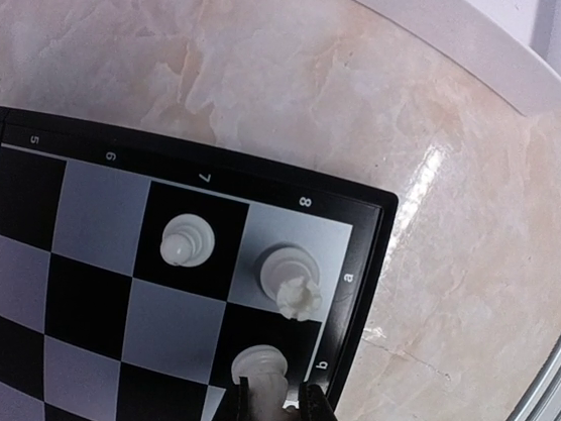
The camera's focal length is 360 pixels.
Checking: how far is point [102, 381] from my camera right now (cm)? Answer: 10.7 centimetres
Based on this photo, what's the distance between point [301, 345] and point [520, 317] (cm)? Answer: 10.9 centimetres
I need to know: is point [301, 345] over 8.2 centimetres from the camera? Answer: yes
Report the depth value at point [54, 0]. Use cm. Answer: 11.3 centimetres
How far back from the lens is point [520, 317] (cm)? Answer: 13.7 centimetres
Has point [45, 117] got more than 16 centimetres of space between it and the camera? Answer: no
